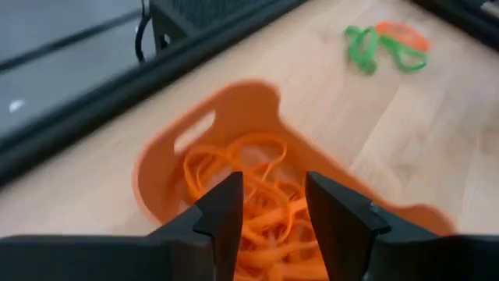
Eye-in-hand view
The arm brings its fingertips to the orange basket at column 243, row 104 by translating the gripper two centimetres to the left, two centimetres up and six centimetres forward.
